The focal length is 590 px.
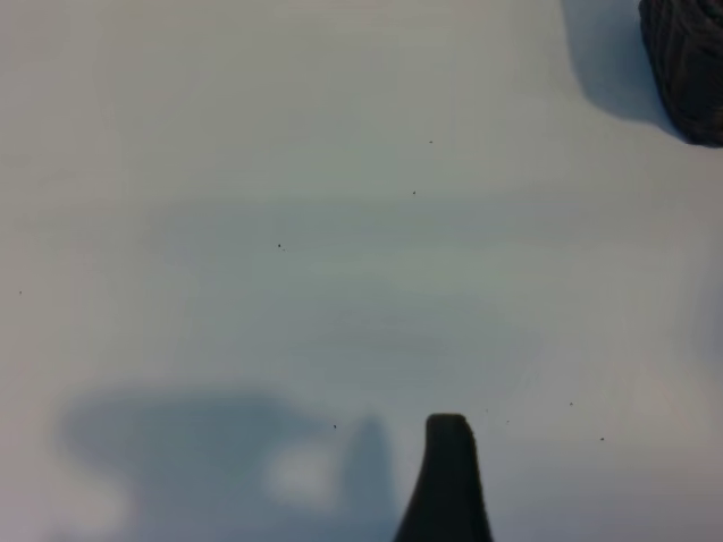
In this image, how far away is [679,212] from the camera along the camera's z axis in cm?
35.7

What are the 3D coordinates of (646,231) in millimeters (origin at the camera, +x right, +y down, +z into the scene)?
(170, -24, 350)

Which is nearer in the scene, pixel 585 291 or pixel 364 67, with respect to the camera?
pixel 585 291

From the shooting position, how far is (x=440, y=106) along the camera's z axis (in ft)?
1.296

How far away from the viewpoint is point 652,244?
0.346 metres

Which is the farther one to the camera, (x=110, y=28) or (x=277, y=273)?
(x=110, y=28)

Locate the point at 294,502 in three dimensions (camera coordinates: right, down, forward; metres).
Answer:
(-0.031, 0.108, 0.277)

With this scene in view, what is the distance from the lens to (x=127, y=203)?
1.158 feet

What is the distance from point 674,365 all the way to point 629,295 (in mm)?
44

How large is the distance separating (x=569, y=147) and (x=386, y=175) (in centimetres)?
12.2

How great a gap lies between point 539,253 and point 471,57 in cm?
16.4

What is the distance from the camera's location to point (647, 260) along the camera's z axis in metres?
0.341

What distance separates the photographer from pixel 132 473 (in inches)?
11.09

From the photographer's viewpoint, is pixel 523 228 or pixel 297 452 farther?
pixel 523 228

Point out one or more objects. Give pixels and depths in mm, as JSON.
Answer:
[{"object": "basket", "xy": [689, 67], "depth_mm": 355}]

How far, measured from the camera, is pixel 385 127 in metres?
0.385

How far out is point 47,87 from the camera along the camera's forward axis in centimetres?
39.5

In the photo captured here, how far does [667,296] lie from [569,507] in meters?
0.133
